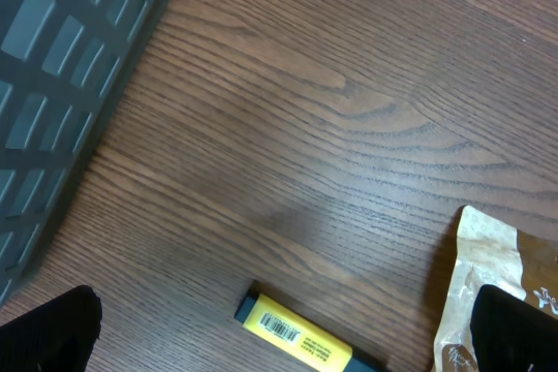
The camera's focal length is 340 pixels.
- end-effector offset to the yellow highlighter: 1 cm left, 11 cm down and 9 cm forward
